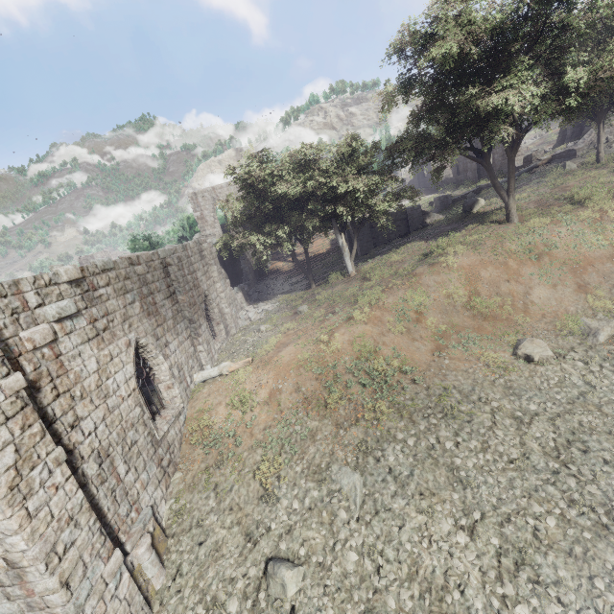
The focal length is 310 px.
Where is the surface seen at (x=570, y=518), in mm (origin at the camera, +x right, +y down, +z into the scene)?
(6166, 4953, 7188)

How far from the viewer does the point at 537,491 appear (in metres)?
7.79

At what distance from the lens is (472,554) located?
7000mm

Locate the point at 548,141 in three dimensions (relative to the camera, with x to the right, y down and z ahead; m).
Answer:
(36.20, -24.83, 46.06)

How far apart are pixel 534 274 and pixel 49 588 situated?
18.9 metres

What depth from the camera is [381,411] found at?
10375mm

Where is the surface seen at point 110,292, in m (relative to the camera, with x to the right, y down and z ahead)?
(-6.25, -0.47, 9.77)

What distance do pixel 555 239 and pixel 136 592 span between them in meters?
20.9

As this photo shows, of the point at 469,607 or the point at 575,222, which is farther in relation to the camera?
the point at 575,222

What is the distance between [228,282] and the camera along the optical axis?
22734mm

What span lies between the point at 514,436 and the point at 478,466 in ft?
5.27

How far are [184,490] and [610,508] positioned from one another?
37.8ft

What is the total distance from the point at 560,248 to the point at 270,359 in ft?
48.7

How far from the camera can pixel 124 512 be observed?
808 centimetres

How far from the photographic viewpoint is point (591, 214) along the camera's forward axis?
15438 millimetres

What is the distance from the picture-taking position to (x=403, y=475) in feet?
28.7

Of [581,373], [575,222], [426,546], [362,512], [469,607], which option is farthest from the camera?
[575,222]

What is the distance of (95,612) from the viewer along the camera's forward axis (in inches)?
250

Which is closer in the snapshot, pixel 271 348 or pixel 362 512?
pixel 362 512

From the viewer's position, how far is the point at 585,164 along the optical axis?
892 inches

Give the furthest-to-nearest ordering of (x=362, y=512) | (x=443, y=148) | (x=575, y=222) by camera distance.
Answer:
(x=443, y=148) → (x=575, y=222) → (x=362, y=512)

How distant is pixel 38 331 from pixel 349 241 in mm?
28503
